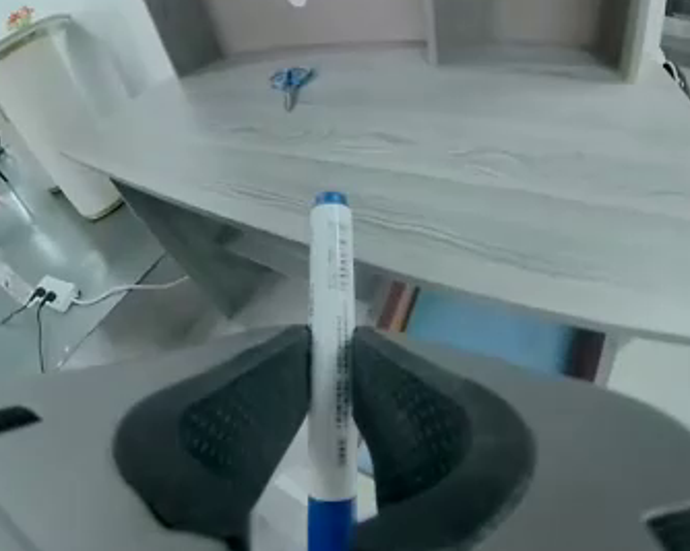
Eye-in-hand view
depth of the white marker @ (x=329, y=296)
A rough figure will do. Answer in a sentence.
Seen from the camera, the white marker @ (x=329, y=296) lies at a depth of 12 cm.

Is the gap between the camera and the surface at (x=591, y=29) smaller than 10 cm?
No.

In this picture, how far from the camera is the surface at (x=461, y=366)? A rough figure will do. Answer in a sentence.
The surface at (x=461, y=366) lies at roughly 9 cm from the camera.

Say the depth of the surface at (x=207, y=358). A rough figure will do. Answer in a sentence.
From the look of it, the surface at (x=207, y=358) is 9 cm from the camera.

what depth is the surface at (x=73, y=223) at
A rough figure will do. Answer in a sentence.
Looking through the camera, the surface at (x=73, y=223) is about 110 cm away.

